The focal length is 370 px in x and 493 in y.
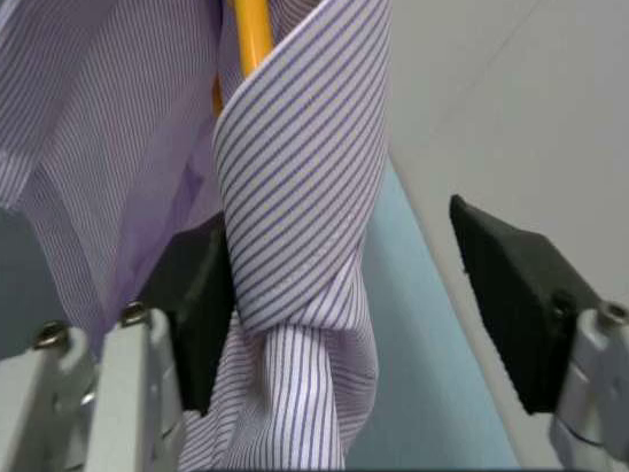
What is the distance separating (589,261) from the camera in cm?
52.0

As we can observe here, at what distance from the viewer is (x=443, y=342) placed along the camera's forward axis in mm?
678

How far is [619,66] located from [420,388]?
0.473 metres

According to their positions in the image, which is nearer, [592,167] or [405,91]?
[592,167]

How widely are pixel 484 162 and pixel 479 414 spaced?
1.052 feet

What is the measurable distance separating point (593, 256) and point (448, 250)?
0.716 ft

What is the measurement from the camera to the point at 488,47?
0.619 m

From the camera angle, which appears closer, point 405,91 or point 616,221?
point 616,221

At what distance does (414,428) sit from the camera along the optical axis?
67.5 cm

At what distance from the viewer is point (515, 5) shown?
584mm

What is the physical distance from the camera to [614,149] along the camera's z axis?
1.628ft

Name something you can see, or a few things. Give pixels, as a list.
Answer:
- shirt [102,91]

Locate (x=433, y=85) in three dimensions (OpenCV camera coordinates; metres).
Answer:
(0.223, -0.211, 0.693)

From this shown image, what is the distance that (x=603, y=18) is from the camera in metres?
0.503

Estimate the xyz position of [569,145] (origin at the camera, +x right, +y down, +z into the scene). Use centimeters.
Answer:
(37.2, -9.9, 53.5)

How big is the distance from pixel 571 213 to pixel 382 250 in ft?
1.088

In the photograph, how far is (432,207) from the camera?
0.701m
